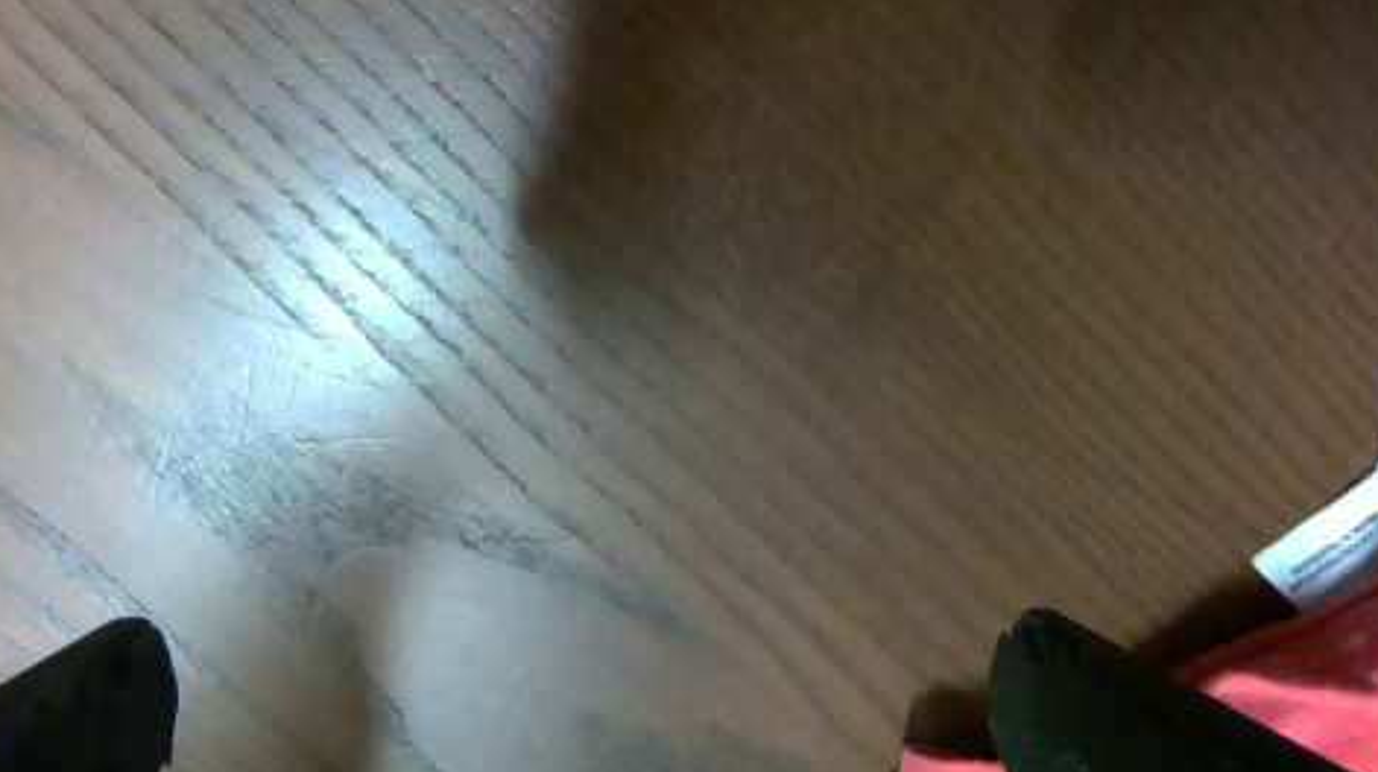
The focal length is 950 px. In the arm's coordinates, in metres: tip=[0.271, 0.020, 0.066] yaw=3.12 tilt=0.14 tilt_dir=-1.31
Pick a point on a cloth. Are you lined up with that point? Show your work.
Cloth: at (1373, 676)
Going straight down, the gripper lands at: (596, 383)
Error right in the picture ≈ 0.129 m
Error up in the picture ≈ -0.038 m
Picture right, in the arm's axes = (cos(yaw), sin(yaw)) = (cos(3.12), sin(3.12)) = (-1.000, 0.022)
Picture up, in the arm's axes = (-sin(yaw), cos(yaw)) = (-0.022, -1.000)
Move = error right × picture right + error up × picture up = 0.129 × (-1.000, 0.022) + (-0.038) × (-0.022, -1.000) = (-0.128, 0.041) m
New position = tip + move = (0.271, 0.020) + (-0.128, 0.041) = (0.143, 0.061) m
Length of the move = √((-0.128)² + 0.041²) = 0.134 m
Lined up (within 0.02 m)? 0.134 ≥ 0.02, so no
